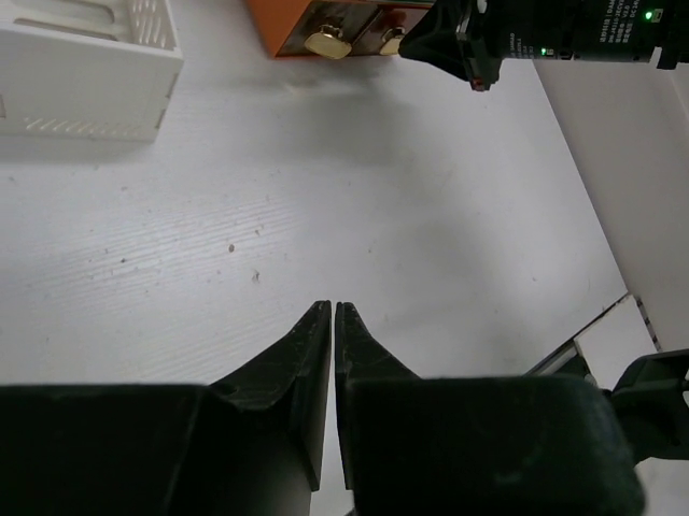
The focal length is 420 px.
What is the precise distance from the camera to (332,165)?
37.3cm

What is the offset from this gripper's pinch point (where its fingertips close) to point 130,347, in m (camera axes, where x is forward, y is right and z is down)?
(0.101, -0.124, 0.034)

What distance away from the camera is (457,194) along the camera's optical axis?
0.460 m

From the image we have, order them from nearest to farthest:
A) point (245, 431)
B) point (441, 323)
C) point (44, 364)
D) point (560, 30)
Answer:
1. point (245, 431)
2. point (44, 364)
3. point (560, 30)
4. point (441, 323)

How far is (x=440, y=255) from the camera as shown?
0.420 meters

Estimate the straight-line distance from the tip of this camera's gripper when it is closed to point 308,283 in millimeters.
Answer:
181

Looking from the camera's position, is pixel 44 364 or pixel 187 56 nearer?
pixel 44 364

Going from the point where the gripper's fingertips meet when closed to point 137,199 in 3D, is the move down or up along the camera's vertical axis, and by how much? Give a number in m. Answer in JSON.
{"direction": "up", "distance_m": 0.059}

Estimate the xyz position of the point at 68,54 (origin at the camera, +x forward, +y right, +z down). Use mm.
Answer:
(210, -141, -106)

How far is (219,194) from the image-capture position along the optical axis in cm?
30.7

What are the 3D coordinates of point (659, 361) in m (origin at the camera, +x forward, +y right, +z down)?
(0.365, 0.274, 0.086)

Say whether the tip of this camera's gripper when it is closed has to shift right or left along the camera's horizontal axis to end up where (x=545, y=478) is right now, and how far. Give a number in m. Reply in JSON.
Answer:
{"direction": "right", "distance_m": 0.020}

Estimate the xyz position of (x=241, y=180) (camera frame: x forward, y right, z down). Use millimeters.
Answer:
(321, -81, -64)

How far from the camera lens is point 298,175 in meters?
0.351

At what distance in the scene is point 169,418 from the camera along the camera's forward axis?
3.2cm

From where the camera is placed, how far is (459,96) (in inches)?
20.17

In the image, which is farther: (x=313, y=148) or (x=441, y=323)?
(x=441, y=323)

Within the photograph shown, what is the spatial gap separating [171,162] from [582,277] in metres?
0.524

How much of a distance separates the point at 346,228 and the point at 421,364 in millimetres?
137

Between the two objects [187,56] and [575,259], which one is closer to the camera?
[187,56]

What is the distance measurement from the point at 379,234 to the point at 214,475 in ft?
1.158

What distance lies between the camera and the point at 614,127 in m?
0.599

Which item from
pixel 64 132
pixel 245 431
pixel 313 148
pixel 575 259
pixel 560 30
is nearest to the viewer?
pixel 245 431

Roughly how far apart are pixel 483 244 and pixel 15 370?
413mm

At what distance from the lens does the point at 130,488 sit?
29mm

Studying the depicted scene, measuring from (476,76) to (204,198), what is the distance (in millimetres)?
237

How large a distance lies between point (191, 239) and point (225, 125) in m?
0.099
